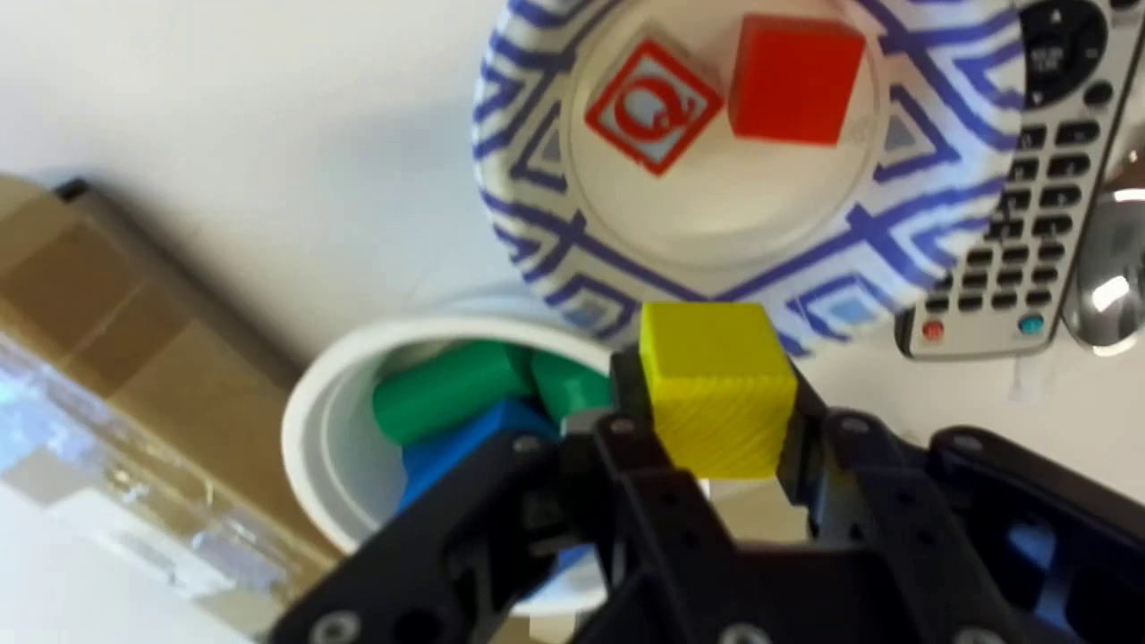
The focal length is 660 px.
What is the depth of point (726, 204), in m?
0.229
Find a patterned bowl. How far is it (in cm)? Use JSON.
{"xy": [725, 215], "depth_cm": 23.1}
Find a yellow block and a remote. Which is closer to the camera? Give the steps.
Yellow block: pixel (721, 424), depth ≈ 14.6 cm
Remote: pixel (1012, 232), depth ≈ 20.7 cm
Comparison: 14.6 < 20.7
Closer to the camera: yellow block
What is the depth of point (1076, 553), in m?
0.099
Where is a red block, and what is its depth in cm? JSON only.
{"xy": [795, 80], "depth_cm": 18.7}
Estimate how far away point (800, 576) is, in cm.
9.0
